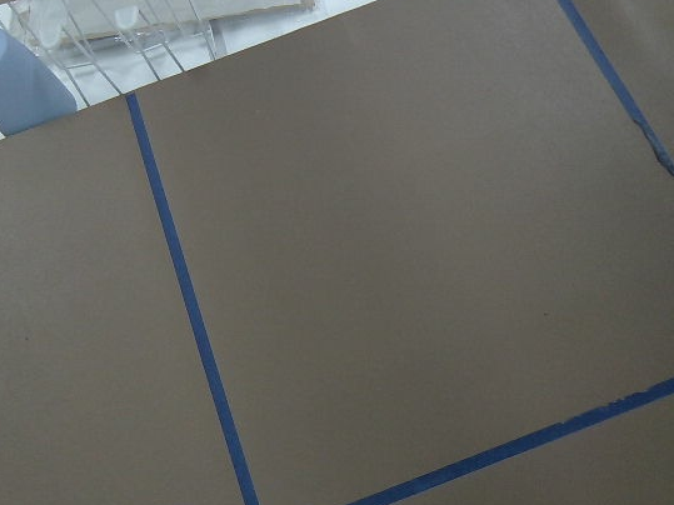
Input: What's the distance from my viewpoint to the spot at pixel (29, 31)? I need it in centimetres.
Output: About 61.5 cm.
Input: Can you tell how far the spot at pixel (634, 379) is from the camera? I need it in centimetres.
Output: Depth: 43.9 cm.
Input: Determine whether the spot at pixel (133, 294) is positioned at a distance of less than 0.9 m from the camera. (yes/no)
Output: yes
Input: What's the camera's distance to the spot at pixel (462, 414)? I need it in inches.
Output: I'd estimate 17.3 in.
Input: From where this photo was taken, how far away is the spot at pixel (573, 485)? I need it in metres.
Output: Around 0.422 m.
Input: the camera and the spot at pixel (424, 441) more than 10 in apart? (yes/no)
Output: yes
